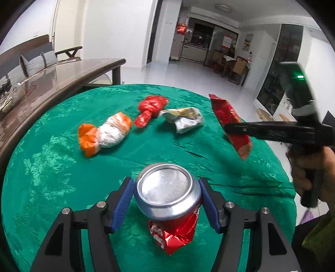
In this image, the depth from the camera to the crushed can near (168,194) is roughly 3.8 inches.
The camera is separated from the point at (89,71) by 16.9 inches.
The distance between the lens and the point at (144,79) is 68.1 inches.
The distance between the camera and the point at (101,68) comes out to 18.8 inches.
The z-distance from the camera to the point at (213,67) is 145.2 inches.
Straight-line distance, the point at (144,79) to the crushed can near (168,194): 76.7 inches.
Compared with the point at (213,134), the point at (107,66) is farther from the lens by 9.4 inches.
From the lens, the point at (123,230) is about 4.7 inches away.
